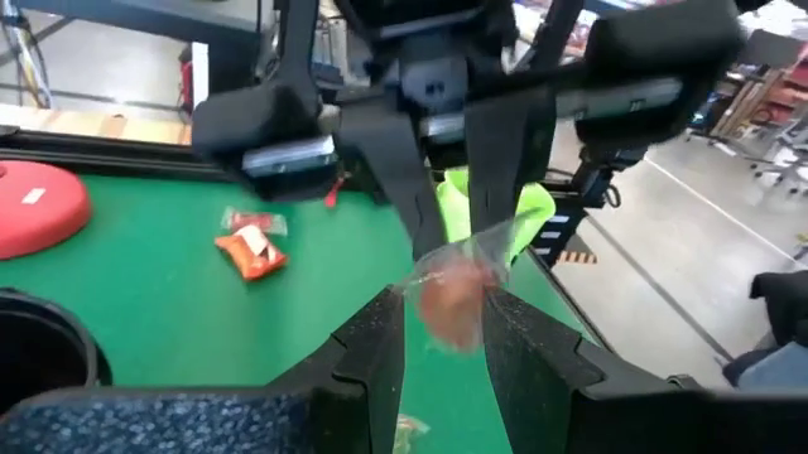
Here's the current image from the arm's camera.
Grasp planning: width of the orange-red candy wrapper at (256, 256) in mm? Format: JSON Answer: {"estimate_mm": 43}
